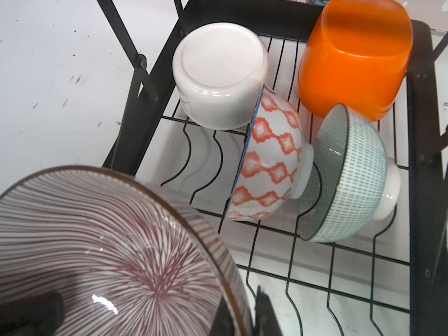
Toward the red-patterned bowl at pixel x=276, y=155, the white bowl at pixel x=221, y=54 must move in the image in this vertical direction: down.
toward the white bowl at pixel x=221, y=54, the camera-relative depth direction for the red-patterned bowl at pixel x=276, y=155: farther
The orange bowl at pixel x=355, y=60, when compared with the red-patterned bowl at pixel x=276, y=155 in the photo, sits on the right.
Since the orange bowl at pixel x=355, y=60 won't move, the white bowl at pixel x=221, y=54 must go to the right in the image to meet it.
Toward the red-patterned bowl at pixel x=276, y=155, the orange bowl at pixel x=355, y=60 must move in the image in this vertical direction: down.
